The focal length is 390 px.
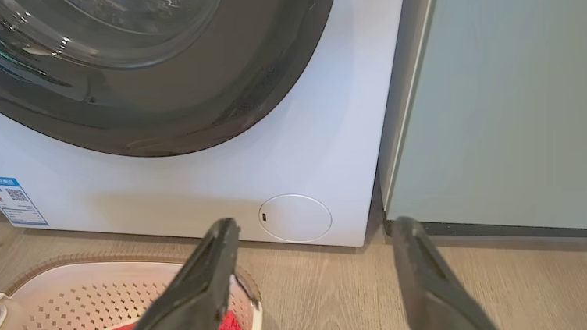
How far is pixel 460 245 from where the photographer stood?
663 millimetres

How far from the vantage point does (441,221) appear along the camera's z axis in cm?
59.4

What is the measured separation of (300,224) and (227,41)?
1.036 ft

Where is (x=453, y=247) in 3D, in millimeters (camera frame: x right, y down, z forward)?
(279, 145, 662)

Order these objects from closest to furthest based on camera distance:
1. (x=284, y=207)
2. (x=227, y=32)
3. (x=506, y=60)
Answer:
(x=227, y=32), (x=506, y=60), (x=284, y=207)

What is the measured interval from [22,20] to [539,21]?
563mm

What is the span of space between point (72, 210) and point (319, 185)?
1.313 ft

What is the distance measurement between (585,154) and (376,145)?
290mm

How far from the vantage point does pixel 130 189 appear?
1.890ft

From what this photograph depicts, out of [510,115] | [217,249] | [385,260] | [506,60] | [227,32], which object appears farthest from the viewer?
[385,260]

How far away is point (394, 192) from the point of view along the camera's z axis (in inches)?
22.00

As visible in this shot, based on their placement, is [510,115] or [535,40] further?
[510,115]

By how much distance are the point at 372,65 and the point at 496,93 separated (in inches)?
6.31

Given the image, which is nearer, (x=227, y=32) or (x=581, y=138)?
(x=227, y=32)

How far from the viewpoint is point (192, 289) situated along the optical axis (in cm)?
8.4

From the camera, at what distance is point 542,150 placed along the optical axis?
19.60 inches

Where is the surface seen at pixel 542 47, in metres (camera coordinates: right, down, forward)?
(0.275, -0.131, 0.409)

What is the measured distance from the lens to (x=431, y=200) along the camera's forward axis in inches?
22.31

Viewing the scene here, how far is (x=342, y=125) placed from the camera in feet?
1.55

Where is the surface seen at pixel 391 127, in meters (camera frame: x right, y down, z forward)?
(0.130, -0.050, 0.509)

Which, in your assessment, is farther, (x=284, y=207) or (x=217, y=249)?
(x=284, y=207)

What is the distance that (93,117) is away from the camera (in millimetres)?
454

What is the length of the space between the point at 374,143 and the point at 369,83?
0.280 feet
